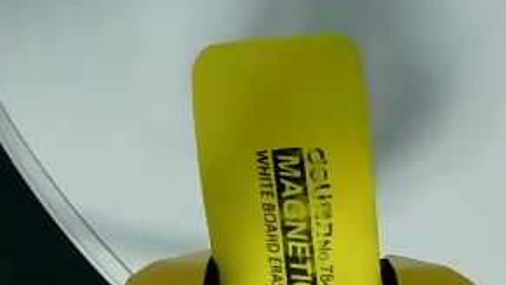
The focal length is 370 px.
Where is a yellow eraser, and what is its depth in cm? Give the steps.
Location: (282, 101)
Opposite edges: (207, 219), (375, 204)
Apparent span = sqrt((375 - 207)^2 + (219 - 204)^2) = 169 px
Actual span ≈ 4.5 cm
Distance = focal length * actual span / apparent span = 370 * 4.5 / 169 = 9.9 cm
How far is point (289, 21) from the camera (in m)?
0.169
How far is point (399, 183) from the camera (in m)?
0.170
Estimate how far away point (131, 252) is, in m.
0.168
